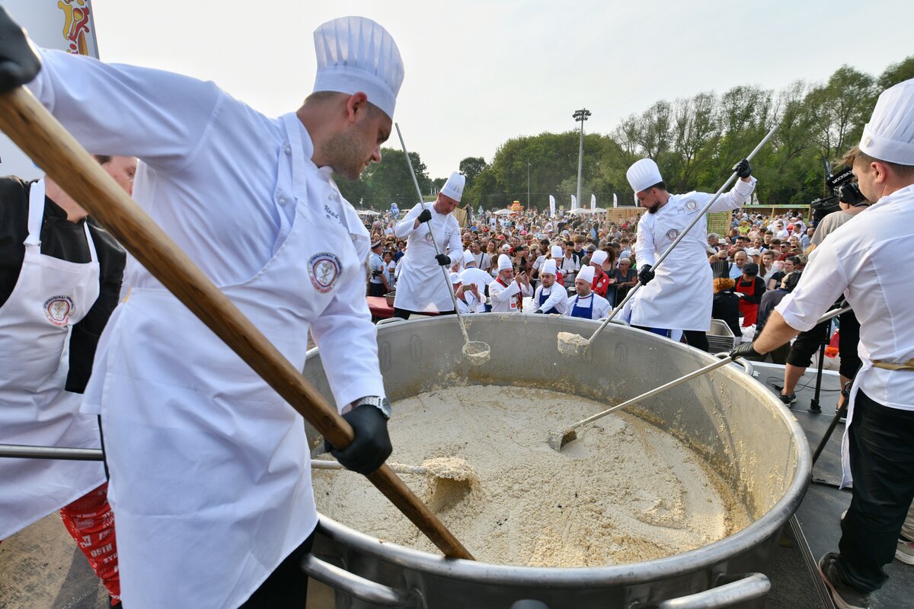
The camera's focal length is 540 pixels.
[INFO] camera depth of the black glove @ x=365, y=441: 1.35 m
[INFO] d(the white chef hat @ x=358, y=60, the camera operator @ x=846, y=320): 2.99 m
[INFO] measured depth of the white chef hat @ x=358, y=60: 1.46 m
